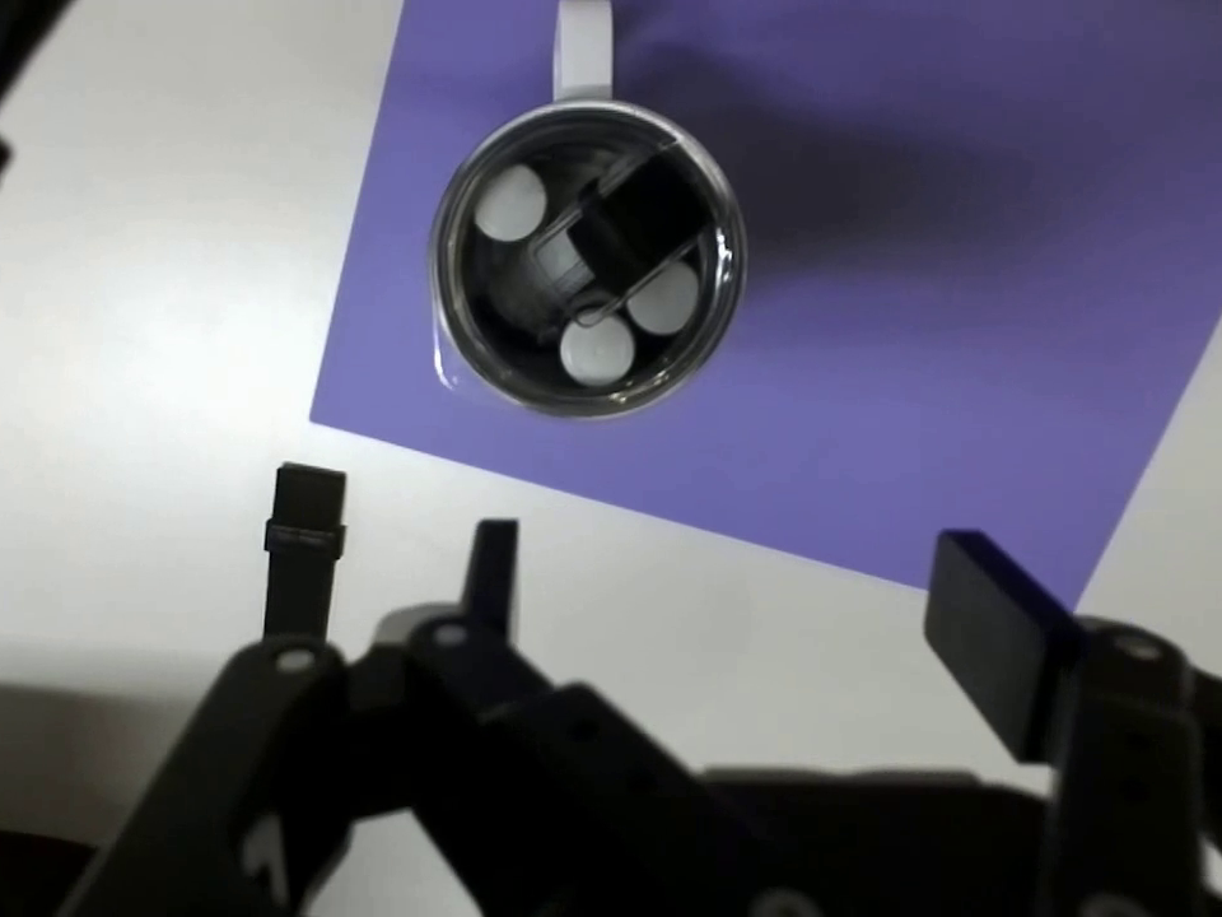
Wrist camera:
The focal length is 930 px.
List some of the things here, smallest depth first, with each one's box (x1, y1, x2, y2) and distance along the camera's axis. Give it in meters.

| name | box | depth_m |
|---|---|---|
| white round tablet | [626, 261, 700, 336] | 0.237 |
| white round tablet | [560, 315, 635, 387] | 0.238 |
| white mug | [429, 0, 747, 416] | 0.241 |
| white round tablet | [474, 164, 547, 242] | 0.251 |
| black strap | [263, 462, 346, 638] | 0.378 |

